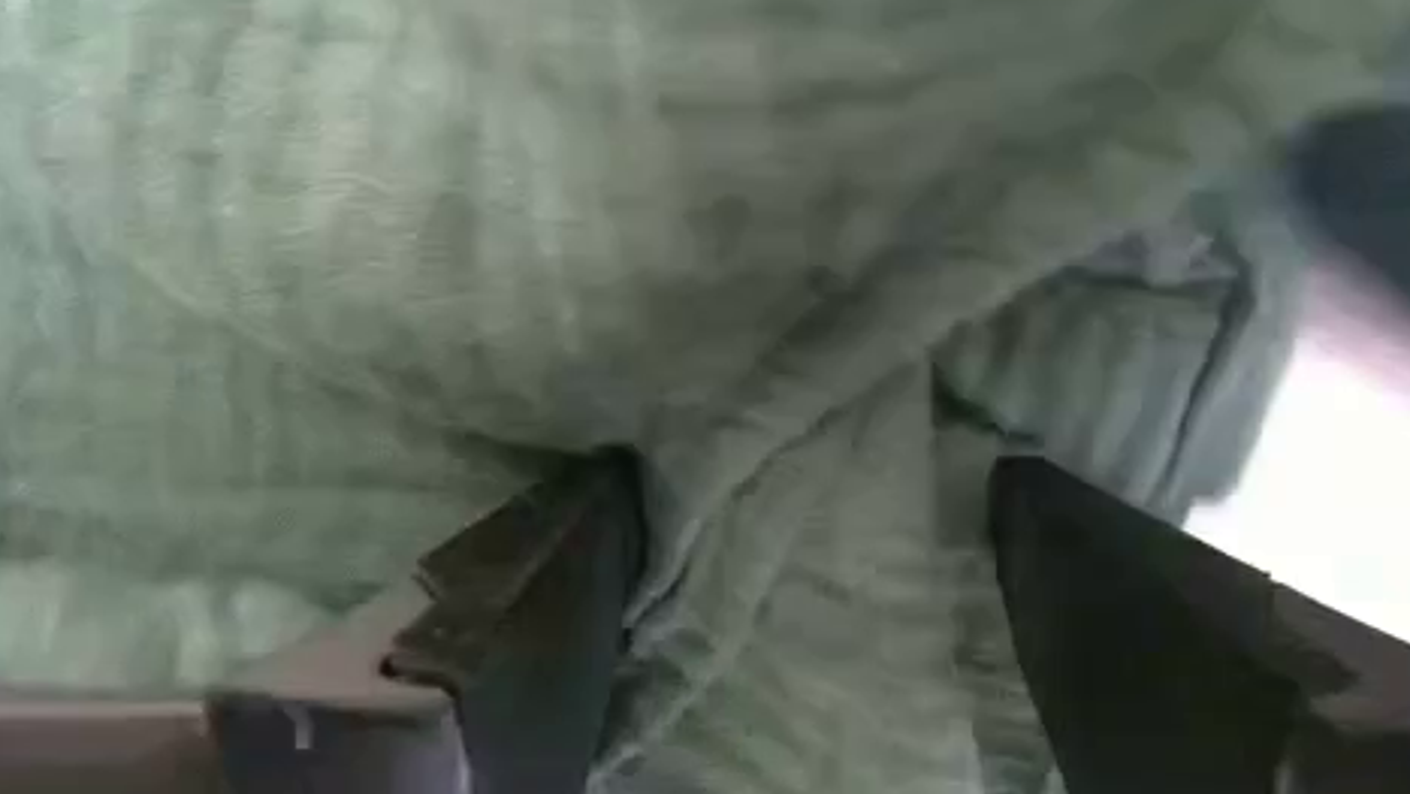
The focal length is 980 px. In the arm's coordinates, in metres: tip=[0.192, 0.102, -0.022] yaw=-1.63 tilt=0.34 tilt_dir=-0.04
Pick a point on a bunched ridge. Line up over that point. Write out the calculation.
Bunched ridge: pixel (756, 421)
Where the gripper would land: (802, 497)
Offset right in the picture: about -0.006 m
Offset up in the picture: about 0.009 m
Picture right, in the arm's axes = (cos(yaw), sin(yaw)) = (cos(-1.63), sin(-1.63)) = (-0.059, -0.998)
Picture up, in the arm's axes = (-sin(yaw), cos(yaw)) = (0.998, -0.059)
Move = offset right * picture right + offset up * picture up = -0.006 * (-0.059, -0.998) + 0.009 * (0.998, -0.059) = (0.009, 0.005) m
Goal = tip + move = (0.192, 0.102) + (0.009, 0.005) = (0.201, 0.107) m
Distance to move = sqrt(0.009^2 + 0.005^2) = 0.010 m
Already lined up (within 0.02 m)? 0.010 < 0.02, so yes
